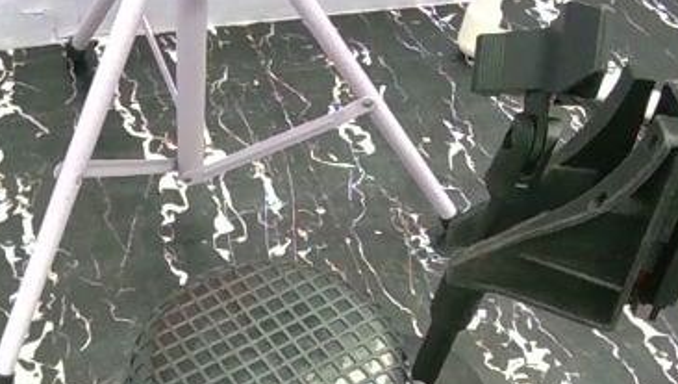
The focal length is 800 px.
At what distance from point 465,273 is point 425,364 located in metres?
0.11

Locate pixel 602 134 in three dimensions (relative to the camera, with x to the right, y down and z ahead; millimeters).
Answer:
(122, -26, 389)

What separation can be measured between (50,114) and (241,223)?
20.0cm

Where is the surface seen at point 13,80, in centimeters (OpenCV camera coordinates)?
(-28.7, -9.7, 70.3)

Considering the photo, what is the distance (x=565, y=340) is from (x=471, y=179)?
0.17m

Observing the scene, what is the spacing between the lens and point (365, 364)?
0.11 metres

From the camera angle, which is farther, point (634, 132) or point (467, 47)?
point (467, 47)

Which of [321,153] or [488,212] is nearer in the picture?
[488,212]

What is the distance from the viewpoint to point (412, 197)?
2.214 ft

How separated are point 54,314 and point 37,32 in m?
0.32

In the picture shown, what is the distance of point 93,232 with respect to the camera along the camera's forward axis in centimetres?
59.5

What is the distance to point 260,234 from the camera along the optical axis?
2.030 feet

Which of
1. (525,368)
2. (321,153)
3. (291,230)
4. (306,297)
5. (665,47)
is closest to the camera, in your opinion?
(306,297)

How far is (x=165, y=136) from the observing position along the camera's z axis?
0.68 metres

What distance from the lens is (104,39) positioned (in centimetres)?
76.5

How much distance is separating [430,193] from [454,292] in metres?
0.19

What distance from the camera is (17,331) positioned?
1.527ft

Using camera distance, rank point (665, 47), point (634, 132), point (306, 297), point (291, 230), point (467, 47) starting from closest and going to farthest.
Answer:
point (306, 297) < point (634, 132) < point (291, 230) < point (467, 47) < point (665, 47)

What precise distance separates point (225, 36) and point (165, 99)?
11.2 centimetres

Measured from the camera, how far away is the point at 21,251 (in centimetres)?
57.1

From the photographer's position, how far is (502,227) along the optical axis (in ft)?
1.32

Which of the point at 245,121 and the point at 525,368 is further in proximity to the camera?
the point at 245,121

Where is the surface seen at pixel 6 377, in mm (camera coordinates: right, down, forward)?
(-205, 113, 471)
